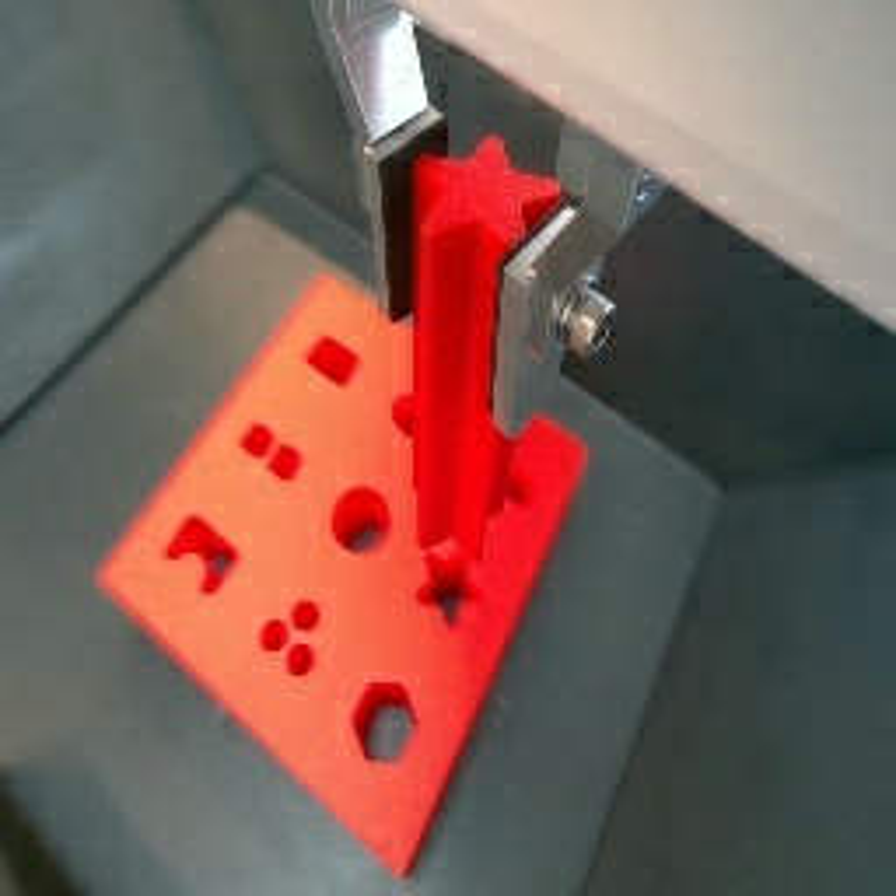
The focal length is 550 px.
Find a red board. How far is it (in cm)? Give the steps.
Location: (281, 565)
Opposite edges: (187, 455), (498, 664)
Size in the image = sqrt((498 - 187)**2 + (664 - 455)**2) = 375 px
True size ~ 23.2 cm
Depth = focal length * true size / size in the image = 550 * 23.2 / 375 = 34.0 cm
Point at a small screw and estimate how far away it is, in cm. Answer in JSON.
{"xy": [586, 320], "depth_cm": 10.5}
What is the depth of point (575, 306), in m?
0.107
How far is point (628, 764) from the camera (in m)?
0.346
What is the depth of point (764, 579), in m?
0.352
